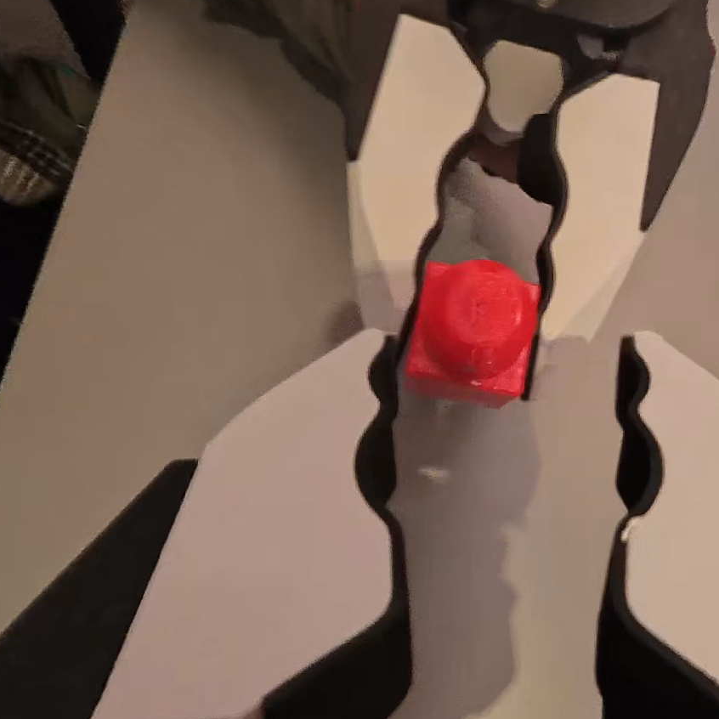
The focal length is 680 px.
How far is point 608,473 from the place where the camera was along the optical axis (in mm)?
305

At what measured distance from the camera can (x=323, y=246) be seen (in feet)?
1.145

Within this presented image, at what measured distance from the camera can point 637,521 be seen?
0.077 metres

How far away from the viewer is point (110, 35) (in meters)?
0.577

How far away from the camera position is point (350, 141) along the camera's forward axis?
0.186 m

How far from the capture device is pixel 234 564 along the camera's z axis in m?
0.081

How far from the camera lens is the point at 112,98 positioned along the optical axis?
37.9 cm
